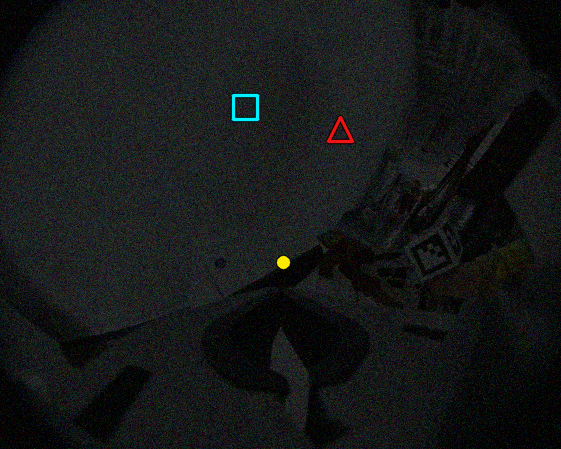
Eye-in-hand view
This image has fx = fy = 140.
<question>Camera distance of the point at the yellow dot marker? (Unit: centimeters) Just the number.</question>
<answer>28</answer>
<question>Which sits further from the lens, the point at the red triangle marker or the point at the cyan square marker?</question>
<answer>point at the red triangle marker</answer>
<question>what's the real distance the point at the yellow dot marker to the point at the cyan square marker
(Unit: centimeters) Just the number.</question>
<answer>34</answer>
